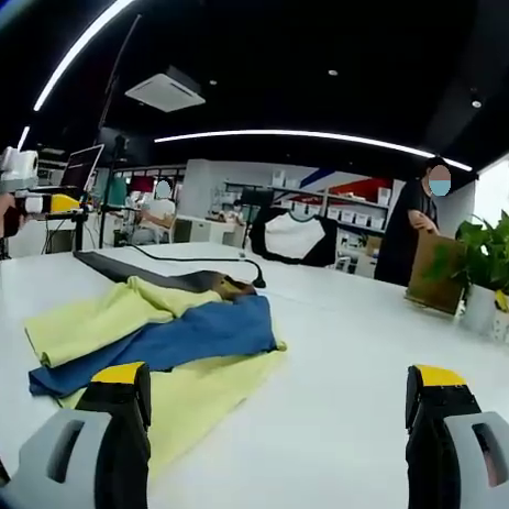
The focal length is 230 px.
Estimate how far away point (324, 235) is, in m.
1.170
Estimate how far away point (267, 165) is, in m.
5.390
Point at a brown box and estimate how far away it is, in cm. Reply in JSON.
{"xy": [431, 286], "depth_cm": 68.5}
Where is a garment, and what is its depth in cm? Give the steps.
Position in the image: (285, 242)
Edges: (251, 229), (334, 246)
Span in pixels = sqrt((334 - 251)**2 + (246 - 229)**2) = 85 px
Physical span ~ 44.8 cm
Depth = focal length * physical span / span in pixels = 230 * 44.8 / 85 = 121.2 cm
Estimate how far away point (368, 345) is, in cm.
34.7
